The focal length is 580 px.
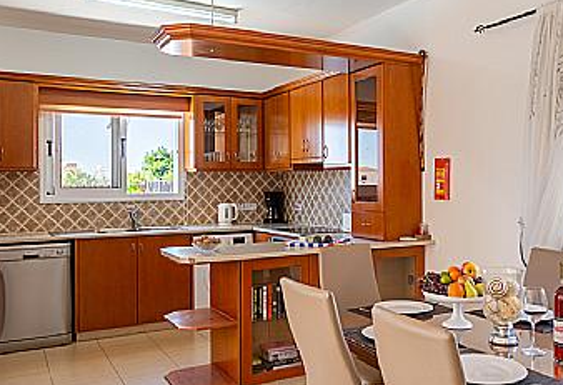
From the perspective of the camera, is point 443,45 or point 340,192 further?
point 340,192

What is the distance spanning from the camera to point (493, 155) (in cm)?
379

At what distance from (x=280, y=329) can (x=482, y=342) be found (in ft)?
6.83

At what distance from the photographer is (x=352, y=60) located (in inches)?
173

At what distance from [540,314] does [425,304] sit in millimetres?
545

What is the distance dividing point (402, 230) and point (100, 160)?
10.2ft

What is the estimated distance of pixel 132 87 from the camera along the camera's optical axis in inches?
223

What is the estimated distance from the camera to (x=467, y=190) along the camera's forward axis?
4.04m

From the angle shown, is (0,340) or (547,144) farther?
(0,340)

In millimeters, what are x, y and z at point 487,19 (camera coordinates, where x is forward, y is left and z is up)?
(3850, -1401, 1175)

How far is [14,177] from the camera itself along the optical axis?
214 inches

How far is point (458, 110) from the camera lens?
4116 millimetres

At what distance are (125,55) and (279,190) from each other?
2135 millimetres

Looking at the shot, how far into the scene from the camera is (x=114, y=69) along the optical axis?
5.78 meters

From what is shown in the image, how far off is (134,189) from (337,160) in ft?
7.36

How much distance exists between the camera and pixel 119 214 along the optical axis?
19.2 feet

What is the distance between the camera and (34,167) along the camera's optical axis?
17.4 ft

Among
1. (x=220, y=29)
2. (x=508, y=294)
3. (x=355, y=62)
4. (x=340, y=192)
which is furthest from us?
(x=340, y=192)

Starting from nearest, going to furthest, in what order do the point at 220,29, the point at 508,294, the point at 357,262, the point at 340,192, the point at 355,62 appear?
the point at 508,294 → the point at 357,262 → the point at 220,29 → the point at 355,62 → the point at 340,192

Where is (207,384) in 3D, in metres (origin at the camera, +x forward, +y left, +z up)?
(3.77, 0.46, -1.22)

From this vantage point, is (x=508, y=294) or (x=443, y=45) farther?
(x=443, y=45)

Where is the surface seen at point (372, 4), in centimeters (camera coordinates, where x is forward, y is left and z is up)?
(480, -76, 156)

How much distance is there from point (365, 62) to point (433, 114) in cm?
66
